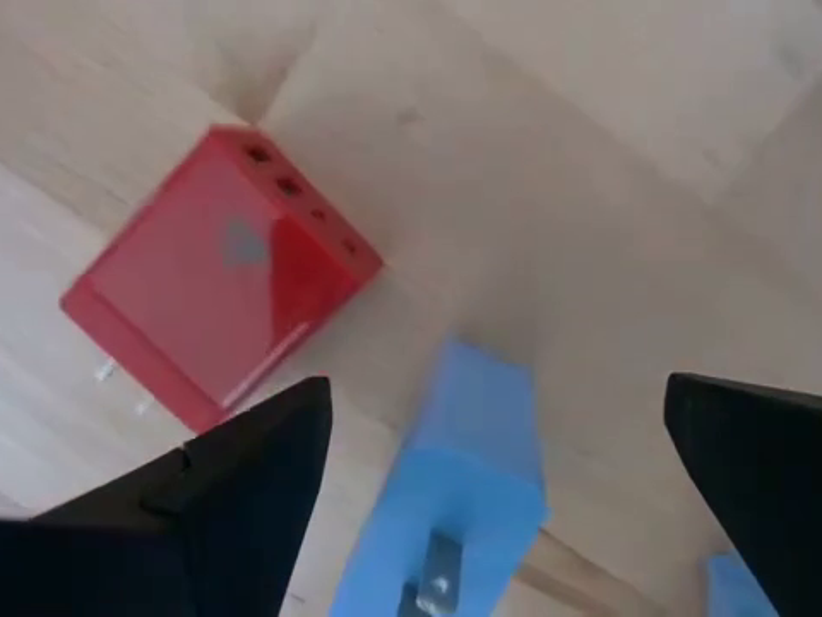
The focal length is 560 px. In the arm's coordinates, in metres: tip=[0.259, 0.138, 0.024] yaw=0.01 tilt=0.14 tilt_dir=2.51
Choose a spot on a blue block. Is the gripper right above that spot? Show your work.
Blue block: at (464, 491)
Going straight down, the gripper lands at: (511, 340)
Offset right in the image ≈ -0.007 m
Offset up in the image ≈ -0.009 m
Image right, in the arm's axes = (cos(yaw), sin(yaw)) = (cos(0.01), sin(0.01)) = (1.000, 0.010)
Image up, in the arm's axes = (-sin(yaw), cos(yaw)) = (-0.010, 1.000)
Move = offset right × image right + offset up × image up = -0.007 × (1.000, 0.010) + (-0.009) × (-0.010, 1.000) = (-0.007, -0.009) m
New position = tip + move = (0.259, 0.138) + (-0.007, -0.009) = (0.252, 0.129) m
Length of the move = √((-0.007)² + (-0.009)²) = 0.011 m
Lined up (within 0.02 m)? 0.011 < 0.02, so yes
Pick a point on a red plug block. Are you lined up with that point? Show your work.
Red plug block: at (237, 259)
Going straight down, the gripper lands at: (511, 340)
Offset right in the image ≈ -0.058 m
Offset up in the image ≈ 0.026 m
Image right, in the arm's axes = (cos(yaw), sin(yaw)) = (cos(0.01), sin(0.01)) = (1.000, 0.010)
Image up, in the arm's axes = (-sin(yaw), cos(yaw)) = (-0.010, 1.000)
Move = offset right × image right + offset up × image up = -0.058 × (1.000, 0.010) + 0.026 × (-0.010, 1.000) = (-0.058, 0.025) m
New position = tip + move = (0.259, 0.138) + (-0.058, 0.025) = (0.201, 0.163) m
Length of the move = √((-0.058)² + 0.025²) = 0.063 m
Lined up (within 0.02 m)? 0.063 ≥ 0.02, so no
